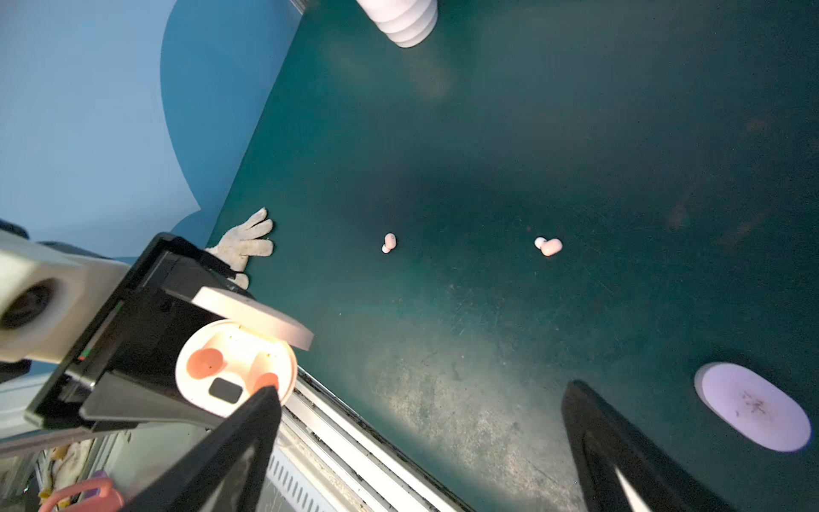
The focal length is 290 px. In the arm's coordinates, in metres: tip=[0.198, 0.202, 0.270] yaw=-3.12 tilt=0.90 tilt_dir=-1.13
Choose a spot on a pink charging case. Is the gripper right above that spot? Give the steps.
Pink charging case: pixel (235, 368)
Where the gripper would land: (518, 355)
Gap right in the image ≈ -0.097 m
Gap up in the image ≈ 0.005 m (as if seen from straight overhead; perspective puts the point's pixel below the landing spot)
Image right, in the arm's axes = (cos(yaw), sin(yaw)) = (cos(-3.12), sin(-3.12)) = (-1.000, -0.022)
Image up, in the arm's axes = (-sin(yaw), cos(yaw)) = (0.022, -1.000)
Move = gap right × image right + gap up × image up = -0.097 × (-1.000, -0.022) + 0.005 × (0.022, -1.000) = (0.097, -0.003) m
Target = tip + move = (0.198, 0.202) + (0.097, -0.003) = (0.295, 0.199) m
Distance to move = √(0.097² + (-0.003)²) = 0.097 m
Lined up (within 0.02 m)? 0.097 ≥ 0.02, so no
